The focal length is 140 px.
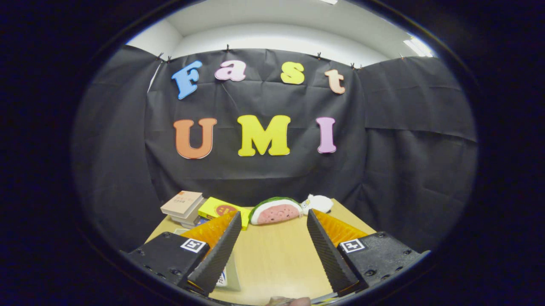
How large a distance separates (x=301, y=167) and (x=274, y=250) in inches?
25.79

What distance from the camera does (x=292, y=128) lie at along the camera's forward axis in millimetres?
924

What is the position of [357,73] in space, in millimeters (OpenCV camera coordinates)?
(820, -954, 940)

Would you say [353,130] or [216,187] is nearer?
[216,187]

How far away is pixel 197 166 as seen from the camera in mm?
841

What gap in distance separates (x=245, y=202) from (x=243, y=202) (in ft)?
0.042

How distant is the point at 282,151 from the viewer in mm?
926

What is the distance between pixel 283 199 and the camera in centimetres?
70.0

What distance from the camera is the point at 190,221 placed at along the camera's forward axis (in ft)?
1.606

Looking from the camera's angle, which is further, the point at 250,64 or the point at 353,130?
the point at 353,130

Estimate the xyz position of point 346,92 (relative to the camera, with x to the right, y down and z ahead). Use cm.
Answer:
(60.7, -63.5, 95.4)

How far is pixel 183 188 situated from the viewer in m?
0.827

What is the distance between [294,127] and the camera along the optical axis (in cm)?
92.6

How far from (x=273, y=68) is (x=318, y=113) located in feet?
1.737

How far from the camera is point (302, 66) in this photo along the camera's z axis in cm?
87.1

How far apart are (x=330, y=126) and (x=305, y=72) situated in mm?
539

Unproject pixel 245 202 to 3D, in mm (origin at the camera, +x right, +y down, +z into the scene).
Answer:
(-224, 384, 908)

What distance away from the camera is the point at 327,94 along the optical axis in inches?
36.52

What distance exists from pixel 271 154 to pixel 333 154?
483mm

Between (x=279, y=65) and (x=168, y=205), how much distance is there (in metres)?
1.312

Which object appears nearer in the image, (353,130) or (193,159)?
(193,159)
